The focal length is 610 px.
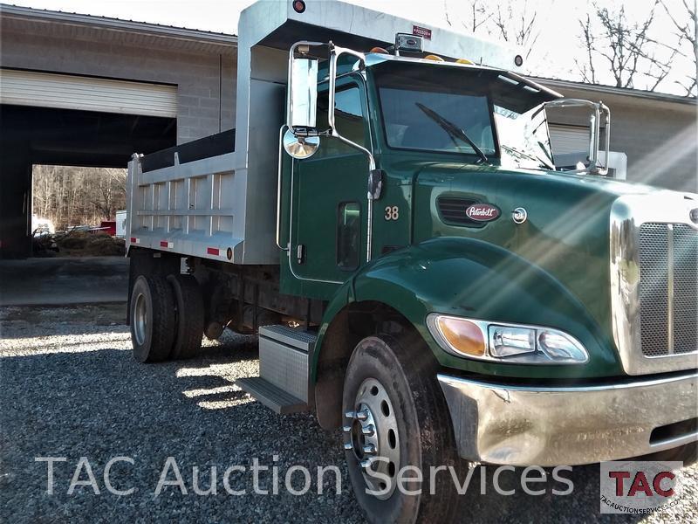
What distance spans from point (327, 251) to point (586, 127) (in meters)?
12.1

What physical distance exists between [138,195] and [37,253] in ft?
67.5

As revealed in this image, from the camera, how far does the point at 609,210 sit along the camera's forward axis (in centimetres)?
276

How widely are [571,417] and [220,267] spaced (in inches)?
182

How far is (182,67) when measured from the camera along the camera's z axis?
11.5 m

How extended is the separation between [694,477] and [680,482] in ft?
0.52

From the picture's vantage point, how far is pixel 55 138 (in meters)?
20.4

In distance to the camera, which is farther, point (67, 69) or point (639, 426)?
point (67, 69)

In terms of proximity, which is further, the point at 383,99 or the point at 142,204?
the point at 142,204

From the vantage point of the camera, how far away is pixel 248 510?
11.0 ft

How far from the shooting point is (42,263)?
2105 cm

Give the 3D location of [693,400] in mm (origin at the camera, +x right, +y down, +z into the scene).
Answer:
(1567, 630, 2785)

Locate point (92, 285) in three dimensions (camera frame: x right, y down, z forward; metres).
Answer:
(-6.11, 0.55, 14.55)

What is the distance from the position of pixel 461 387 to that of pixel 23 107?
15.1 metres

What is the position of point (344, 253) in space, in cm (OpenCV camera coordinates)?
(-3, -6, 412)

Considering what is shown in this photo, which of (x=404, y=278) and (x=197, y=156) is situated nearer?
(x=404, y=278)

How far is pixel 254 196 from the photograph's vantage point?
15.8 ft

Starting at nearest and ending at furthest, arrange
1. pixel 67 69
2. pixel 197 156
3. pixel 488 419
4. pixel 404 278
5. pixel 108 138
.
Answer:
1. pixel 488 419
2. pixel 404 278
3. pixel 197 156
4. pixel 67 69
5. pixel 108 138

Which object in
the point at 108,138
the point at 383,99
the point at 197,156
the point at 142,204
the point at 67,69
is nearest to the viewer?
the point at 383,99

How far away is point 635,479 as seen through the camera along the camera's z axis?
3.59 m

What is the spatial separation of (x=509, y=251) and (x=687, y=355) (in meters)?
0.94

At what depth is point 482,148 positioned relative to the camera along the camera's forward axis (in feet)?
12.6

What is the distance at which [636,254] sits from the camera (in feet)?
9.00
